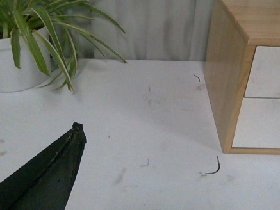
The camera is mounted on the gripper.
Q1. In this image, how far are the gripper's fingertips from the drawer seen at x=275, y=68? Roughly is fine.
A1. Around 278 mm, I'd say.

